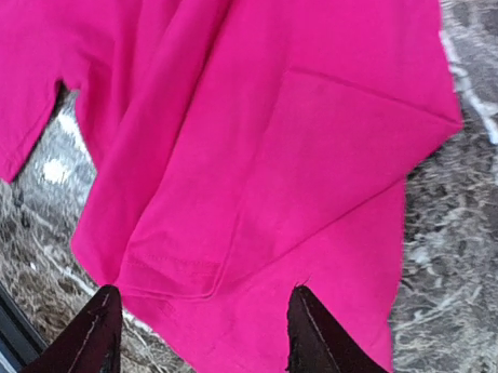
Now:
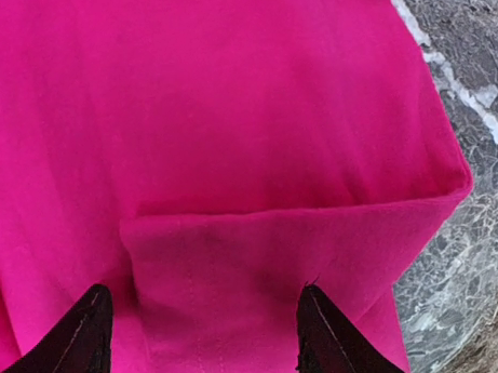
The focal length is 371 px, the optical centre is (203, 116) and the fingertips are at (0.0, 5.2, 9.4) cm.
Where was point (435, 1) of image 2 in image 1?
[467, 44]
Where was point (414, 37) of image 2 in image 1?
[448, 56]
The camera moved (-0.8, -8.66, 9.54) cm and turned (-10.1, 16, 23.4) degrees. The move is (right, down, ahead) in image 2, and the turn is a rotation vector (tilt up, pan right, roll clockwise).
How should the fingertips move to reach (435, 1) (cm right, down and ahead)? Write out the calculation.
Same point in image 1: (467, 44)
Lens distortion: too large to triangulate
Estimated depth: about 10.2 cm
Right of the camera: about 7.7 cm
Down from the camera: about -3.8 cm
Offset = (right, down, depth) - fingertips = (7.7, -3.8, 10.2) - (0.0, 5.2, 9.4) = (7.7, -9.0, 0.8) cm
Would closing now pinch that exact spot? no
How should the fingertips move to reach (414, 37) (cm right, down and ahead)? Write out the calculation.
Same point in image 1: (448, 56)
Lens distortion: too large to triangulate
Estimated depth: about 10.3 cm
Right of the camera: about 6.7 cm
Down from the camera: about -2.5 cm
Offset = (right, down, depth) - fingertips = (6.7, -2.5, 10.3) - (0.0, 5.2, 9.4) = (6.7, -7.7, 0.9) cm
Would closing now pinch that exact spot? no
